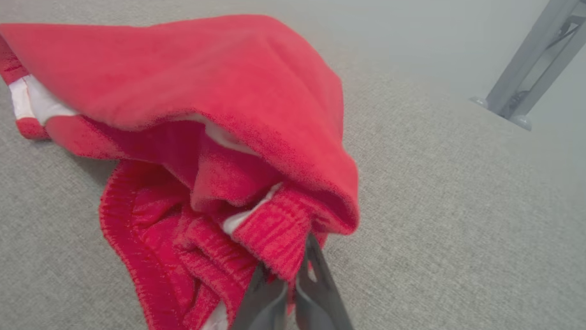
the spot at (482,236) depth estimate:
181 millimeters
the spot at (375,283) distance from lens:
149 millimeters
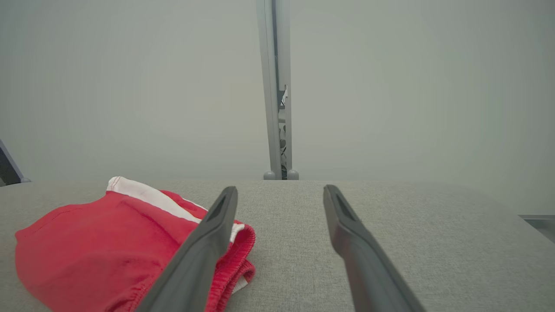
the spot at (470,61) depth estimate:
505 millimeters
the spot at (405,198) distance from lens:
327 millimeters
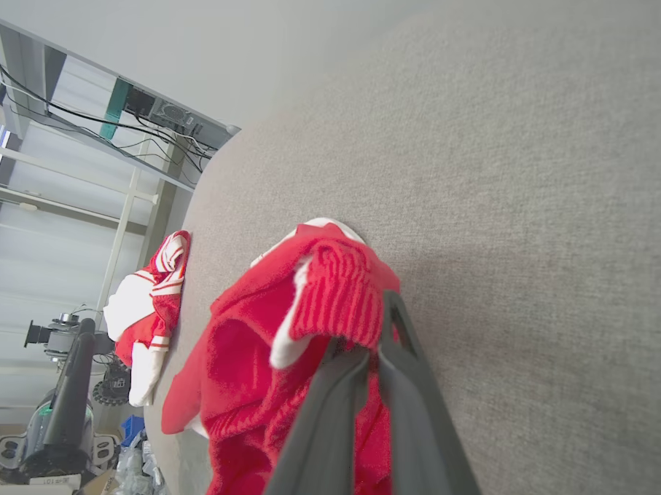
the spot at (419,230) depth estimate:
175 millimeters
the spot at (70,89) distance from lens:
2495 millimeters
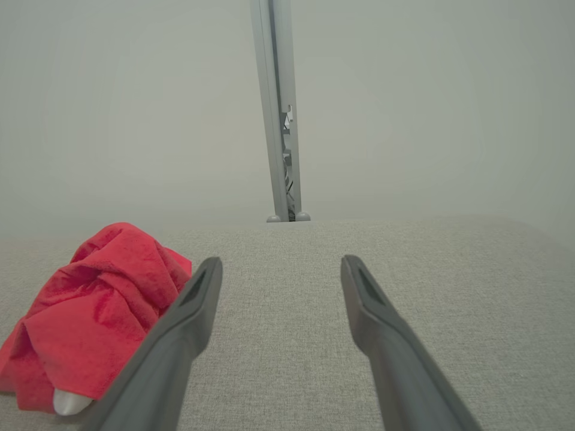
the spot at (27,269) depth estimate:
386 millimeters
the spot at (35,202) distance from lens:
776 millimeters
